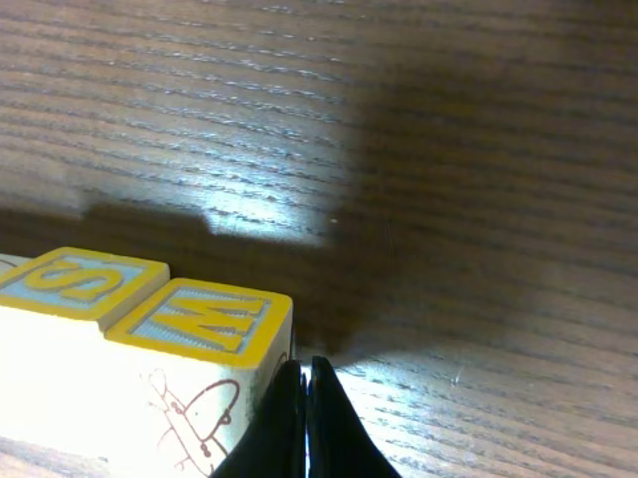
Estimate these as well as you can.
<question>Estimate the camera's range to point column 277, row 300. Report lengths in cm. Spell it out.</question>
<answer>Nine centimetres</answer>
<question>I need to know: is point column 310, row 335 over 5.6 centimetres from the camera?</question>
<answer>Yes</answer>
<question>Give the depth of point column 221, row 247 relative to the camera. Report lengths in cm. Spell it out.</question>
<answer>Ten centimetres</answer>
